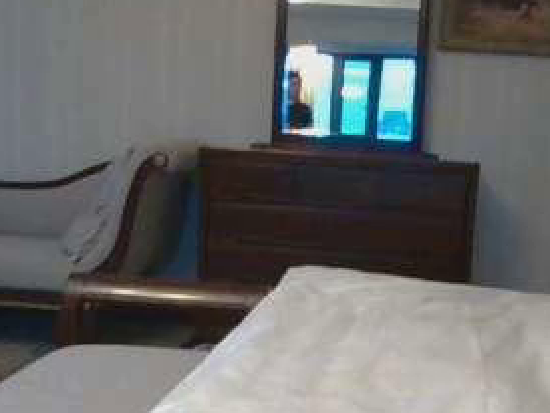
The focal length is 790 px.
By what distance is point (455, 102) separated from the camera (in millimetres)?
3600

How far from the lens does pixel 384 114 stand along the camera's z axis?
3.635 meters

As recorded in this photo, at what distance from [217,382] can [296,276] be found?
30.45 inches

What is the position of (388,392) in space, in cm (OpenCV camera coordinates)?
(14.4, 23.7, 97.6)

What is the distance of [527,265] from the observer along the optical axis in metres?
3.601

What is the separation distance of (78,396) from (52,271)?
5.966 feet

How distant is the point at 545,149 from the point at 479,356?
2673mm

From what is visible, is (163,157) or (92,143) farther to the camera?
(92,143)

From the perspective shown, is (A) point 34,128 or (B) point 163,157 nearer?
(B) point 163,157

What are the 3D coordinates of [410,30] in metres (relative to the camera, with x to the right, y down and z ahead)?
(0.619, -0.795, 3.584)

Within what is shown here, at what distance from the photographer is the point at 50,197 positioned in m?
3.830

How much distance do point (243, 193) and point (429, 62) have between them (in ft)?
3.534

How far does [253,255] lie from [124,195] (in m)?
0.576

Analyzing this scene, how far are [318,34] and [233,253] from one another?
42.98 inches

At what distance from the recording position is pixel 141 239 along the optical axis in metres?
3.256

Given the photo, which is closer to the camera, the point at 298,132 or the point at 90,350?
the point at 90,350

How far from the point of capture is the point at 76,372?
63.18 inches

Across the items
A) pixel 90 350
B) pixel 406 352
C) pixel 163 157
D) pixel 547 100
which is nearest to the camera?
pixel 406 352

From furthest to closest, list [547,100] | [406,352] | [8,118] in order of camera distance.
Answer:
[8,118] > [547,100] > [406,352]

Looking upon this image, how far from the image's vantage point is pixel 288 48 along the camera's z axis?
3.667 meters

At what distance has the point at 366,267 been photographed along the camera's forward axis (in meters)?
3.250

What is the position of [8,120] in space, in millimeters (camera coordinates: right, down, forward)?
(-1245, -399, 3929)

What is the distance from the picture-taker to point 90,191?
12.437 feet
